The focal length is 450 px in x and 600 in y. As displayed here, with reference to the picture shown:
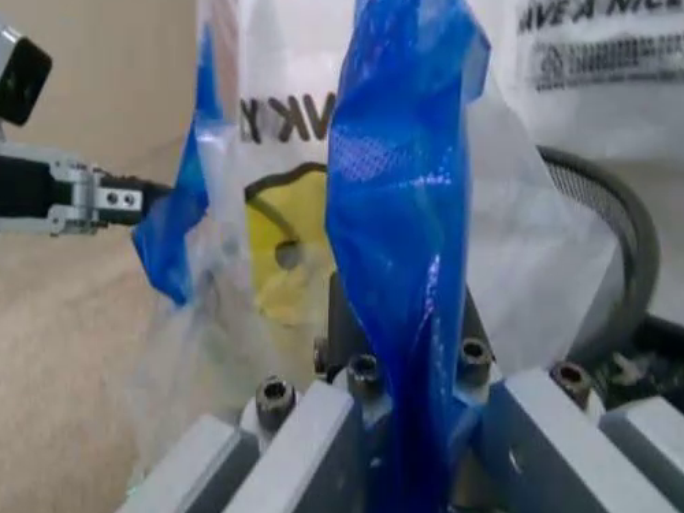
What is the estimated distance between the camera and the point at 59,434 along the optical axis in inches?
26.24

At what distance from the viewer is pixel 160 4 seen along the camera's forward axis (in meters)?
2.010

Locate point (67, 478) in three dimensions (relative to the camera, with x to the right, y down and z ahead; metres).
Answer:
(-0.368, 0.223, 0.591)

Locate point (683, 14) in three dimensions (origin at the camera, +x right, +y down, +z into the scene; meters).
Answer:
(0.263, -0.140, 0.335)

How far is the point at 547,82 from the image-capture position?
0.394 metres

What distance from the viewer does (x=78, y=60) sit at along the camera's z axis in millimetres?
1884

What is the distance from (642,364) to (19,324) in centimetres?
118.2

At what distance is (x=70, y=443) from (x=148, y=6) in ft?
5.830

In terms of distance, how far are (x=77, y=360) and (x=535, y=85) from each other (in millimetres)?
829

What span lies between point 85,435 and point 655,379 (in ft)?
2.425

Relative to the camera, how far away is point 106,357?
79.8 centimetres

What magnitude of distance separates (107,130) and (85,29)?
330 millimetres

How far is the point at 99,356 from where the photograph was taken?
0.809 metres

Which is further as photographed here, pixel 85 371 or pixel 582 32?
pixel 85 371

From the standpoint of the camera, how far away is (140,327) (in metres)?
0.854

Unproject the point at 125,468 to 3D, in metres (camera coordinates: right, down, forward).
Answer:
(-0.282, 0.207, 0.576)

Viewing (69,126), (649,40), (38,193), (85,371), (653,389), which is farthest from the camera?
(69,126)

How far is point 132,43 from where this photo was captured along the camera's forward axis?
1980 mm

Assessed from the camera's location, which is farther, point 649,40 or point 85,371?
point 85,371

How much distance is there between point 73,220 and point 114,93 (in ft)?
6.570

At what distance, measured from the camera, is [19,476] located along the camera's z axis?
0.615 metres

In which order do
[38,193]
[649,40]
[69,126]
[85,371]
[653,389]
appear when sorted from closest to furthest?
[38,193], [649,40], [653,389], [85,371], [69,126]

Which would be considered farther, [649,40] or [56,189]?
[649,40]
